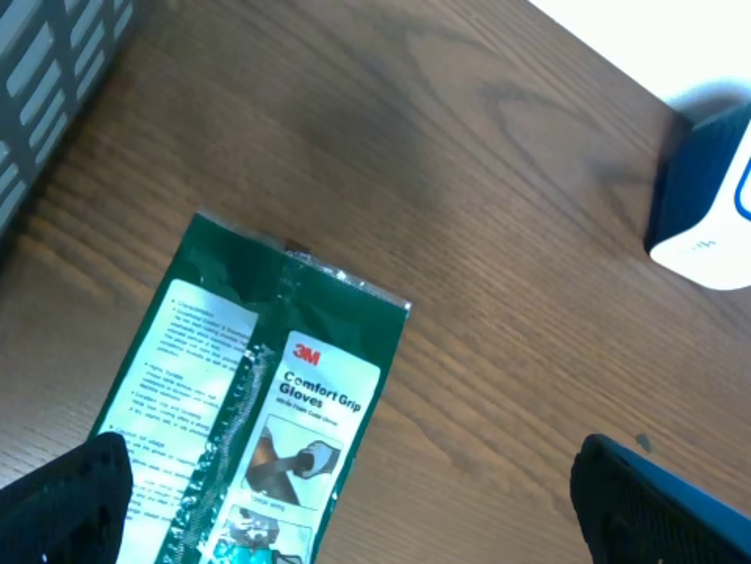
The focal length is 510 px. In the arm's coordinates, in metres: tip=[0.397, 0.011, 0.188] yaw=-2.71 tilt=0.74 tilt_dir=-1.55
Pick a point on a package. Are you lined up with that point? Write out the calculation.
Package: at (244, 394)
Spot straight below the gripper: (225, 415)
Offset right in the image ≈ 0.009 m
Offset up in the image ≈ 0.011 m
Image right, in the arm's axes = (cos(yaw), sin(yaw)) = (cos(-2.71), sin(-2.71)) = (-0.908, -0.418)
Image up, in the arm's axes = (-sin(yaw), cos(yaw)) = (0.418, -0.908)
Move = offset right × image right + offset up × image up = 0.009 × (-0.908, -0.418) + 0.011 × (0.418, -0.908) = (-0.004, -0.014) m
Goal = tip + move = (0.397, 0.011) + (-0.004, -0.014) = (0.393, -0.003) m
Length of the move = √((-0.004)² + (-0.014)²) = 0.015 m
Lined up (within 0.02 m)? 0.015 < 0.02, so yes
